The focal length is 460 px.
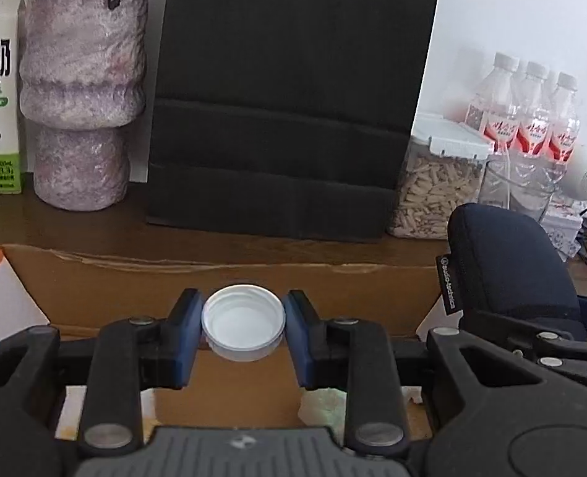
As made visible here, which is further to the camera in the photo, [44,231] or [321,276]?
[44,231]

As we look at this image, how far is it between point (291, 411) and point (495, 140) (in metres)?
0.424

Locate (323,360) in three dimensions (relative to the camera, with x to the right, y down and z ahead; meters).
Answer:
(0.007, 0.027, 0.099)

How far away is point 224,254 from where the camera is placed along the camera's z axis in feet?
1.475

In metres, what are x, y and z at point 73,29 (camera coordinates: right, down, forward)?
(-0.194, -0.184, 0.347)

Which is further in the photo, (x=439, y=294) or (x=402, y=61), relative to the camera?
(x=402, y=61)

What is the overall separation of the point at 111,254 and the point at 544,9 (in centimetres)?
62.9

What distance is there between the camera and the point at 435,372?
9.1 cm

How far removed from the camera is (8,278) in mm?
254

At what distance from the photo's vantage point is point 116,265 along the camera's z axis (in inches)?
11.08

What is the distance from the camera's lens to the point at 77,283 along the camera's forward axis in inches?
11.09

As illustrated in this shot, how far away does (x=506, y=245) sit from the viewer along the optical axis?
0.669ft

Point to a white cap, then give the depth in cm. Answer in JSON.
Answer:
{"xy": [243, 324], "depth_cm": 12.4}

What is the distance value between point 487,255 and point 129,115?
358 mm

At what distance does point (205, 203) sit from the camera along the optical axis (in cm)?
46.4

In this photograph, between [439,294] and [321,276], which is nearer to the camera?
[321,276]

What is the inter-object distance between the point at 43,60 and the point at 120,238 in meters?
0.190

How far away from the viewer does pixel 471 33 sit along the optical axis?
52.7cm

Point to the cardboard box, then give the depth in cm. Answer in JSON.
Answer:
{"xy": [166, 280], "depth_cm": 29.4}
